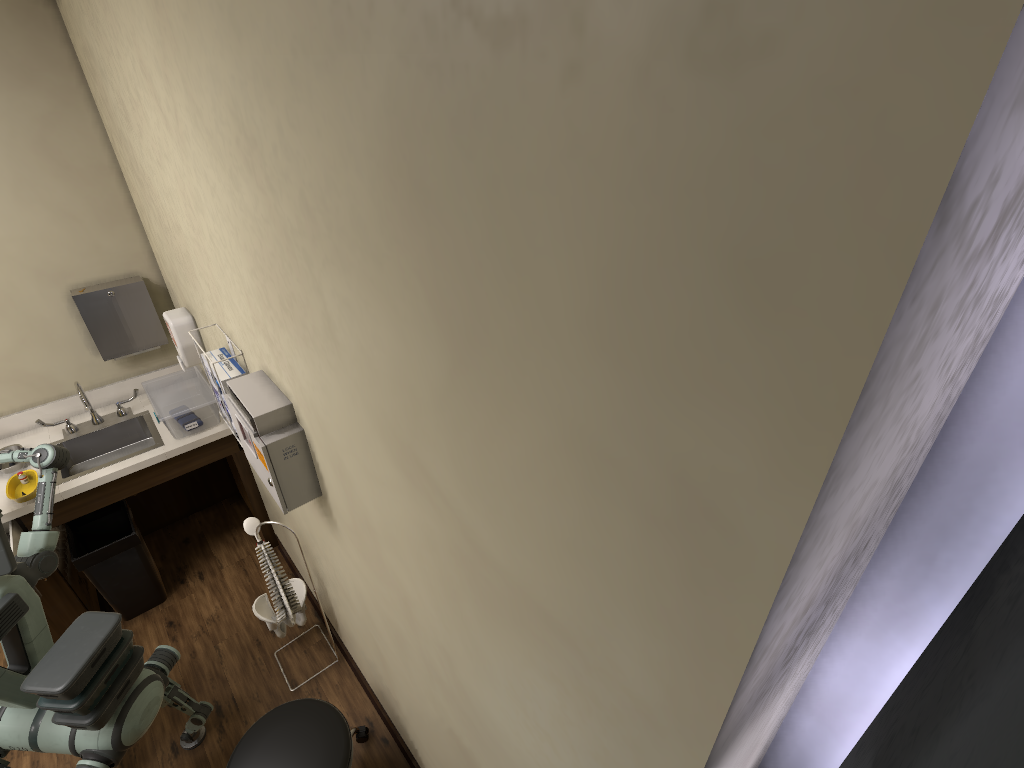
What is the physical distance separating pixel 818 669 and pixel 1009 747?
1068mm

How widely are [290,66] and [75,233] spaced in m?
2.34

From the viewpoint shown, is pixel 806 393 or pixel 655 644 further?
pixel 655 644

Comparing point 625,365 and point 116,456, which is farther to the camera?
point 116,456

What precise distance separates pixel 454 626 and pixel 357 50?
0.93 metres

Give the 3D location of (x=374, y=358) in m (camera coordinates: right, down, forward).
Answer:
(-0.213, -0.040, 0.808)

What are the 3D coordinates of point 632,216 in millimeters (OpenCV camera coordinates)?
(81, -113, 352)

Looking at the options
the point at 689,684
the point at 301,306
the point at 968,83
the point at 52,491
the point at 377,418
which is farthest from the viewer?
the point at 52,491

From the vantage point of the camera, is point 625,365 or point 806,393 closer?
point 806,393

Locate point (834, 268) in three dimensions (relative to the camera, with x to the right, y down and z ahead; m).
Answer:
(0.167, -0.060, 0.269)

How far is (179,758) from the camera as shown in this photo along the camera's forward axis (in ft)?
6.79

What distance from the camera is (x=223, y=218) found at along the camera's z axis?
1.22 m

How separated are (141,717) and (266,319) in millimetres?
1448

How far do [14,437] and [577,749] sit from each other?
294.7cm

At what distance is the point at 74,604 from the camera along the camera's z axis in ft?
7.72

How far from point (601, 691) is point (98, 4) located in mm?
2037

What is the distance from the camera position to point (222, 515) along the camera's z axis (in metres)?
3.16

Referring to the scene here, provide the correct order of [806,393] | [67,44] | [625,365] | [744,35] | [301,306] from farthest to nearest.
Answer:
[67,44]
[301,306]
[625,365]
[806,393]
[744,35]

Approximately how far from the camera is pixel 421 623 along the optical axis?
117.3 centimetres

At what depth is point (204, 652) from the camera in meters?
2.44

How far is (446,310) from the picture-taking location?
58.7 cm

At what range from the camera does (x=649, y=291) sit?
364 millimetres

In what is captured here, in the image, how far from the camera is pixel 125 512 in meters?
2.62
